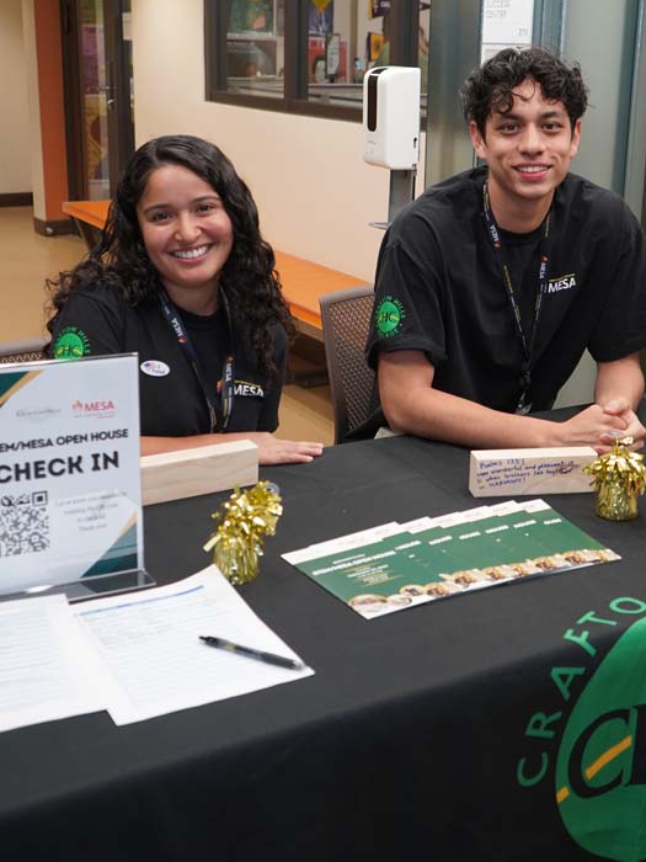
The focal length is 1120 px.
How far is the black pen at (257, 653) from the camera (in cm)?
129.6
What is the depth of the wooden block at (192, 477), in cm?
175.0
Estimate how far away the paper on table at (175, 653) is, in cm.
130.6
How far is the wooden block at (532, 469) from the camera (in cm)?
180.9
